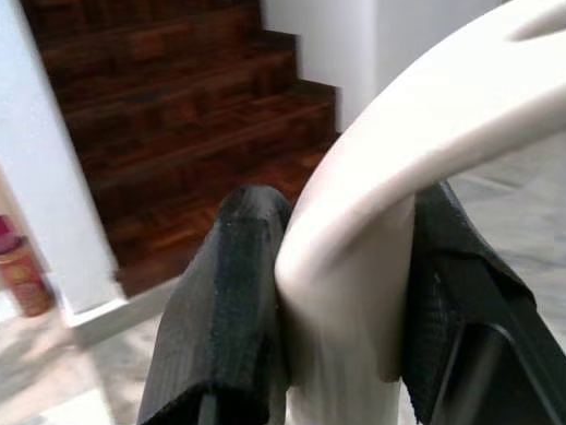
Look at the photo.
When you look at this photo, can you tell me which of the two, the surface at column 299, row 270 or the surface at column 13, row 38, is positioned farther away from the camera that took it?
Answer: The surface at column 13, row 38
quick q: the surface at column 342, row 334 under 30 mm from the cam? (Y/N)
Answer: N
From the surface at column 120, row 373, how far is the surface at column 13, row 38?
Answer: Approximately 742 mm
